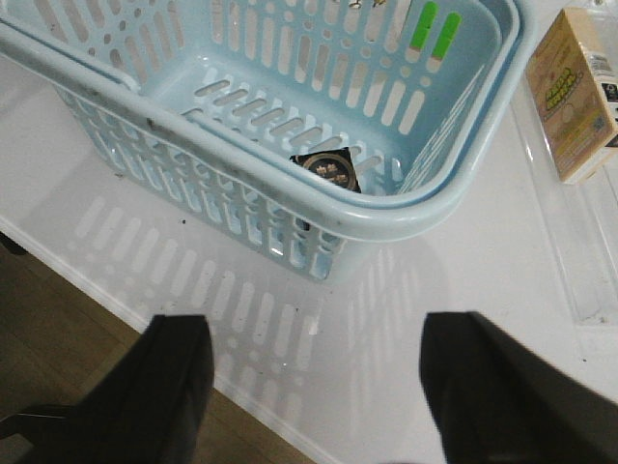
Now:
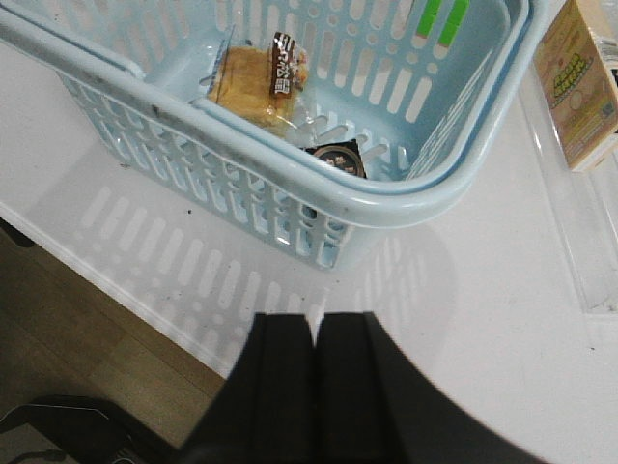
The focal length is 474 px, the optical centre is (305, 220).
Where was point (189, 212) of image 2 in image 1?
[183, 222]
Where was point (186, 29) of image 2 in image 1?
[182, 40]
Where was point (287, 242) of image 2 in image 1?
[280, 252]
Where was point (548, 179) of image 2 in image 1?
[540, 191]
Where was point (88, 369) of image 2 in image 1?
[80, 378]
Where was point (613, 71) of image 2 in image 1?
[603, 85]
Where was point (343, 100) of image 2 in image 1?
[337, 111]
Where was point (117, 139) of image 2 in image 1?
[112, 150]
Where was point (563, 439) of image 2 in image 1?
hidden
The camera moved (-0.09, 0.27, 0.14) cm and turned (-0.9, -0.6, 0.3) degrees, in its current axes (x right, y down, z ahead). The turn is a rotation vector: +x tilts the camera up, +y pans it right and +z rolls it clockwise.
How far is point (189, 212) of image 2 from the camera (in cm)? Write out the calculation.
In image 1: (183, 222)
Lens distortion: small
Corrected for the turn = (183, 222) rotated by (0.9, 0.6, -0.3) degrees = (188, 215)
Shift in y = 215 - 212 = 3 px, too small to triangulate
Depth ≈ 41.9 cm
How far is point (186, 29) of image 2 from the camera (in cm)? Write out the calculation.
In image 1: (182, 40)
Lens distortion: small
Corrected for the turn = (182, 40) rotated by (0.9, 0.6, -0.3) degrees = (186, 33)
Shift in y = 33 - 29 = 4 px, too small to triangulate
Depth ≈ 46.4 cm
